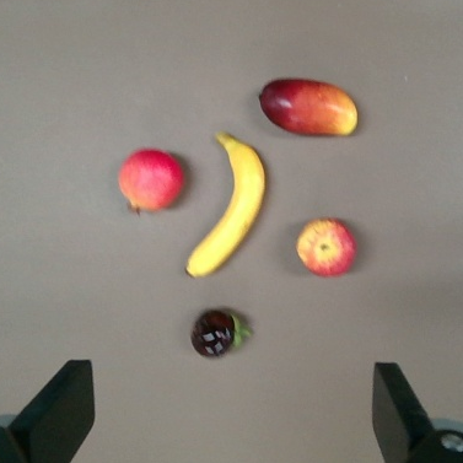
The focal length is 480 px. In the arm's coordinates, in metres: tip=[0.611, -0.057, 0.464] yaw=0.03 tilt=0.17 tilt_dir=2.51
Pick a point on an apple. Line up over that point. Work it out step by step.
Apple: at (326, 242)
Going straight down, the gripper lands at: (300, 263)
Offset right in the picture ≈ 0.031 m
Offset up in the picture ≈ 0.026 m
Picture right, in the arm's axes = (cos(yaw), sin(yaw)) = (cos(0.03), sin(0.03)) = (1.000, 0.030)
Picture up, in the arm's axes = (-sin(yaw), cos(yaw)) = (-0.030, 1.000)
Move = offset right × picture right + offset up × picture up = 0.031 × (1.000, 0.030) + 0.026 × (-0.030, 1.000) = (0.030, 0.027) m
Target = tip + move = (0.611, -0.057) + (0.030, 0.027) = (0.641, -0.030) m
Length of the move = √(0.030² + 0.027²) = 0.040 m
Lined up before moving (within 0.02 m)? 0.040 ≥ 0.02, so no
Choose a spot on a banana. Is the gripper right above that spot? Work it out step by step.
Banana: at (214, 251)
Going straight down, the gripper lands at: (300, 263)
Offset right in the picture ≈ -0.111 m
Offset up in the picture ≈ 0.014 m
Picture right, in the arm's axes = (cos(yaw), sin(yaw)) = (cos(0.03), sin(0.03)) = (1.000, 0.030)
Picture up, in the arm's axes = (-sin(yaw), cos(yaw)) = (-0.030, 1.000)
Move = offset right × picture right + offset up × picture up = -0.111 × (1.000, 0.030) + 0.014 × (-0.030, 1.000) = (-0.111, 0.011) m
Target = tip + move = (0.611, -0.057) + (-0.111, 0.011) = (0.500, -0.046) m
Length of the move = √((-0.111)² + 0.011²) = 0.112 m
Lined up (within 0.02 m)? 0.112 ≥ 0.02, so no
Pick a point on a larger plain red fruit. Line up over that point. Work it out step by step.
Larger plain red fruit: at (151, 178)
Going straight down, the gripper lands at: (300, 263)
Offset right in the picture ≈ -0.178 m
Offset up in the picture ≈ 0.106 m
Picture right, in the arm's axes = (cos(yaw), sin(yaw)) = (cos(0.03), sin(0.03)) = (1.000, 0.030)
Picture up, in the arm's axes = (-sin(yaw), cos(yaw)) = (-0.030, 1.000)
Move = offset right × picture right + offset up × picture up = -0.178 × (1.000, 0.030) + 0.106 × (-0.030, 1.000) = (-0.181, 0.101) m
Target = tip + move = (0.611, -0.057) + (-0.181, 0.101) = (0.430, 0.044) m
Length of the move = √((-0.181)² + 0.101²) = 0.207 m
Lined up before moving (within 0.02 m)? 0.207 ≥ 0.02, so no
